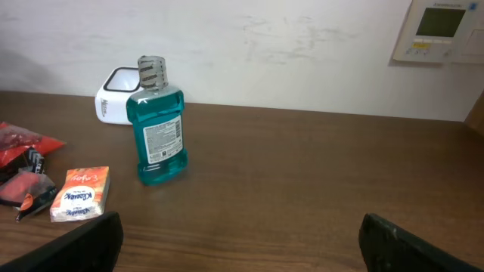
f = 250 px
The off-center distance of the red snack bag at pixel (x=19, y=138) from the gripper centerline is 339 millimeters to the left.
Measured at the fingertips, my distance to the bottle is 245 millimeters.
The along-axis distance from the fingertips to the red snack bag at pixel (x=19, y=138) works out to 261 millimeters.
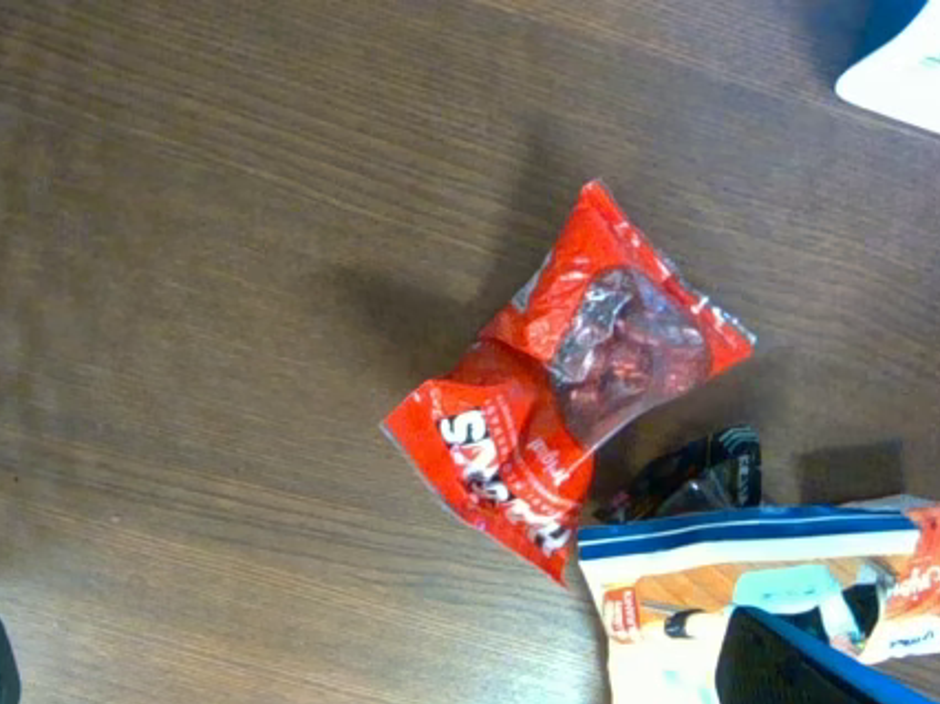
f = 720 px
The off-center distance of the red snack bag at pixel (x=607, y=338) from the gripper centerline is 101 millimeters to the right.
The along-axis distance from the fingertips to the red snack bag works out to 217 millimeters.
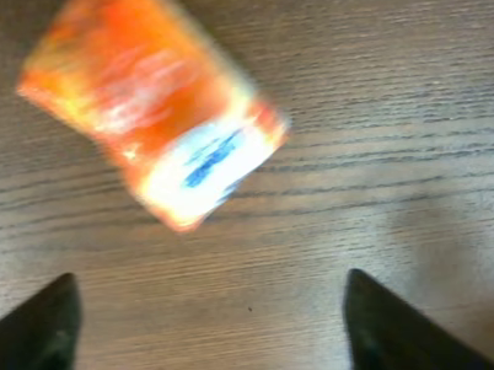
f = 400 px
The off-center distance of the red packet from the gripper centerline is 24 millimeters to the left.
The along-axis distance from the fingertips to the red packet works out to 44 millimeters.
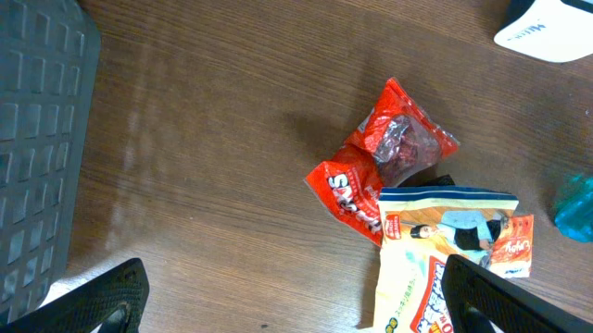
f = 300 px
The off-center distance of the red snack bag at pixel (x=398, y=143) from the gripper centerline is 105 millimeters to the right.
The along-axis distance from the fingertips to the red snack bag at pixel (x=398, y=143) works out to 217 millimeters.
